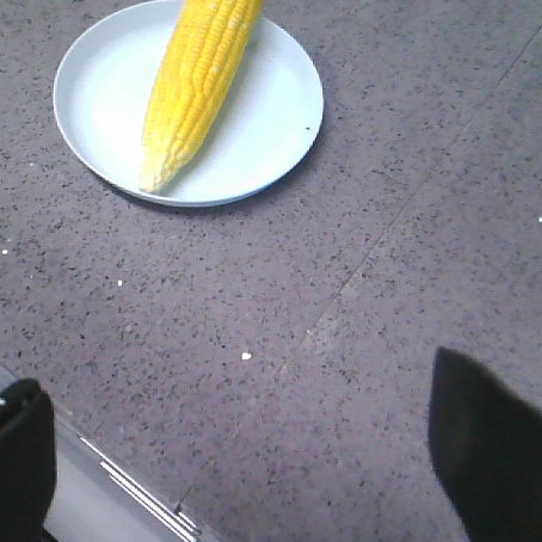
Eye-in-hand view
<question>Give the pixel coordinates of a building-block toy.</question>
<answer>There isn't a building-block toy in this view.</answer>
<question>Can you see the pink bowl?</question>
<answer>No</answer>
